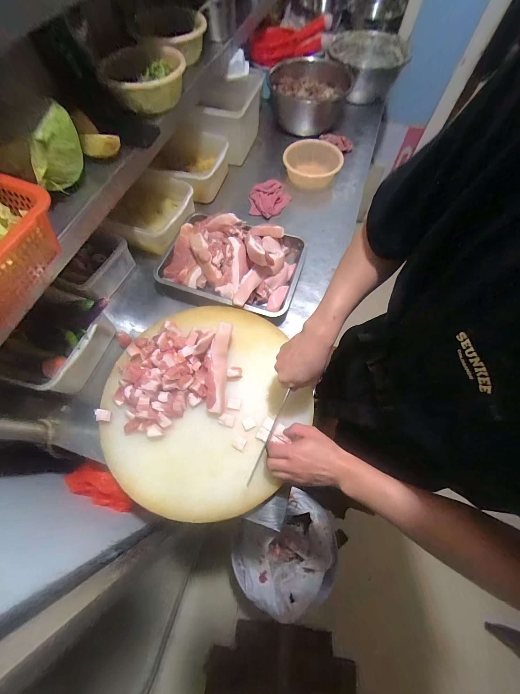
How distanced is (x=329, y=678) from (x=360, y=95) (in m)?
2.31

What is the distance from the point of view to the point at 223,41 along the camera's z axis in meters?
0.70

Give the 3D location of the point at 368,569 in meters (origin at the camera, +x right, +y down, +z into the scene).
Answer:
(0.501, 1.030, 1.177)

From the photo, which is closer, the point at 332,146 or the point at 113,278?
the point at 113,278

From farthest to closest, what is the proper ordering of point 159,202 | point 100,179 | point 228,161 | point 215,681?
1. point 215,681
2. point 228,161
3. point 159,202
4. point 100,179

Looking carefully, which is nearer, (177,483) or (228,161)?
(177,483)

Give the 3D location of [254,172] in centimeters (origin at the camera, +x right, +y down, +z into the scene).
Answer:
(-2.0, -66.0, 96.4)

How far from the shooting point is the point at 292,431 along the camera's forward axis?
1.508ft

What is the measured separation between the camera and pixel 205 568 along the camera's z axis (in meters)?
1.10

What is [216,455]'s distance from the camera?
478 millimetres

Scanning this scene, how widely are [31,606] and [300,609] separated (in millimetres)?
767

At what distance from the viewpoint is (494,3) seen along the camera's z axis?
905 mm

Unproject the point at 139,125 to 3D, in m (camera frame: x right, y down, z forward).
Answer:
(-0.274, -0.501, 0.576)

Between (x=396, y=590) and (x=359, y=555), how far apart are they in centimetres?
18.2

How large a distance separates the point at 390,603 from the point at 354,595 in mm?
154

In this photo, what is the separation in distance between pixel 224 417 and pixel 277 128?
1.04 m

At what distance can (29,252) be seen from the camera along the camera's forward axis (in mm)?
347

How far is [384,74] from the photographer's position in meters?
1.08

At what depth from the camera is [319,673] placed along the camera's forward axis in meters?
0.98

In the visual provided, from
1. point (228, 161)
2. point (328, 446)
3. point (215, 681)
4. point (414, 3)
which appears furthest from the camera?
point (414, 3)

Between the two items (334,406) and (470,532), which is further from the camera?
(334,406)

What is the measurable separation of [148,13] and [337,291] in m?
0.81

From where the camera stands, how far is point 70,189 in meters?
0.46
